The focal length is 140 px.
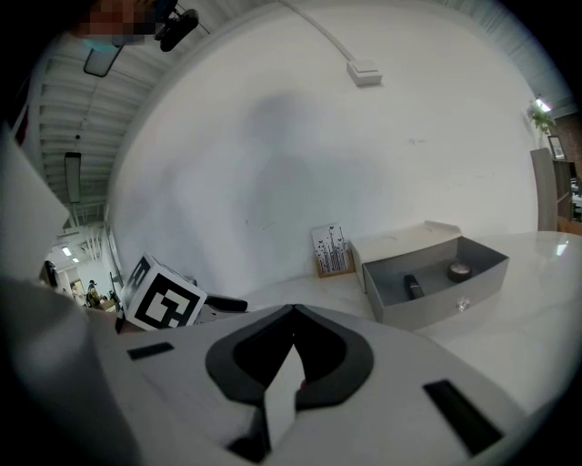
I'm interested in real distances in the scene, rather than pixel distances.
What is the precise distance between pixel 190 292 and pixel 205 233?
1.570 feet

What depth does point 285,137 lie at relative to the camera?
14.50 inches

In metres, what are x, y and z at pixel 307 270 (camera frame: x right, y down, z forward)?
(0.047, 0.112, 0.422)

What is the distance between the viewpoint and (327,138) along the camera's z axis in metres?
0.34

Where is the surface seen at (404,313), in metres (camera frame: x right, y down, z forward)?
(0.132, 0.093, 0.123)

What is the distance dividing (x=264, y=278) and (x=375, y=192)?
0.45 meters

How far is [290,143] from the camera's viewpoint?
0.37 m

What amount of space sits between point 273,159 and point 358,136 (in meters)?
0.26

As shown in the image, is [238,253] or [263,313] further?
[238,253]

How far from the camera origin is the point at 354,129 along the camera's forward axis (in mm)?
314

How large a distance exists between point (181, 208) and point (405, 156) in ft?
2.90

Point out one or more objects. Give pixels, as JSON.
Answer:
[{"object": "grey box", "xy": [437, 282]}]

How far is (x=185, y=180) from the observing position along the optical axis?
0.51 meters

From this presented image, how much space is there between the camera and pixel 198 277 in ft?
1.91

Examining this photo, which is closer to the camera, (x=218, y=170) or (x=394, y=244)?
(x=394, y=244)

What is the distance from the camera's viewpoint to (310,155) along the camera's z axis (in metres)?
0.36

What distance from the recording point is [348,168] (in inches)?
13.45
